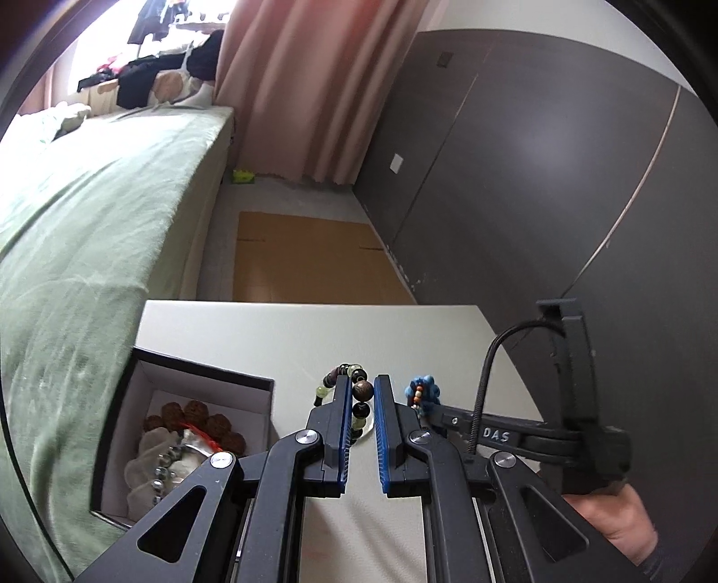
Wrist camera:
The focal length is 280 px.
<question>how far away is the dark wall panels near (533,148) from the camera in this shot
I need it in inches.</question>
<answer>22.6 inches.</answer>
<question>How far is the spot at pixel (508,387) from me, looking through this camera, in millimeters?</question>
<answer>306 millimeters.</answer>
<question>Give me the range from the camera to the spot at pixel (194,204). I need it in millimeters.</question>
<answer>502 millimeters.</answer>
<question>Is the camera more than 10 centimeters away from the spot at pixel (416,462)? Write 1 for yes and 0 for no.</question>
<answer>0</answer>
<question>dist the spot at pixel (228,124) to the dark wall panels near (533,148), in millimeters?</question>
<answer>1135 millimeters.</answer>
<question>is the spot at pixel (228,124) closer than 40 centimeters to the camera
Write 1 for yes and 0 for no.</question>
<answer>0</answer>
